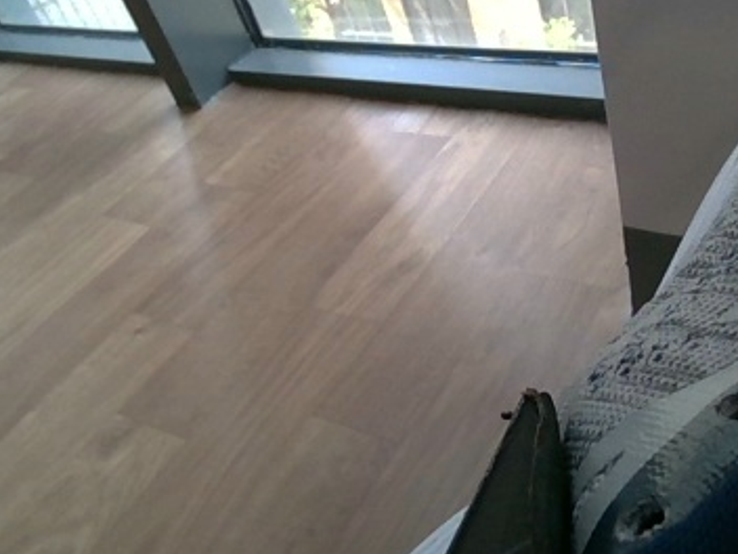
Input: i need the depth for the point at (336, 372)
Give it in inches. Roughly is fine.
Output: I'd say 46 inches.
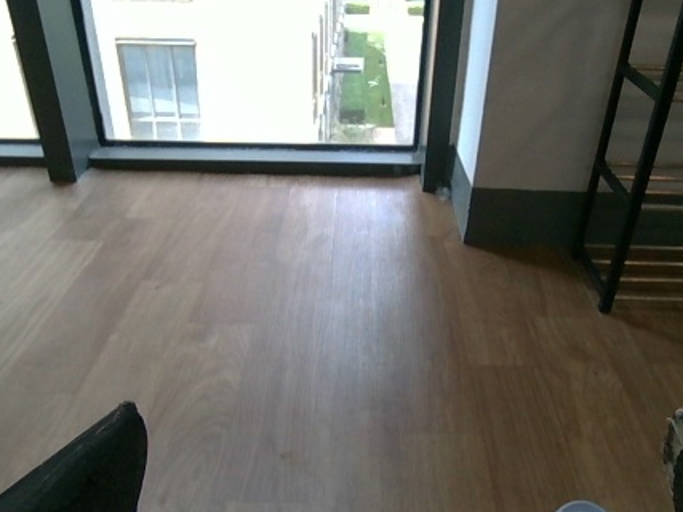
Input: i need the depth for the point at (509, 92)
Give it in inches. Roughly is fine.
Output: I'd say 40 inches.
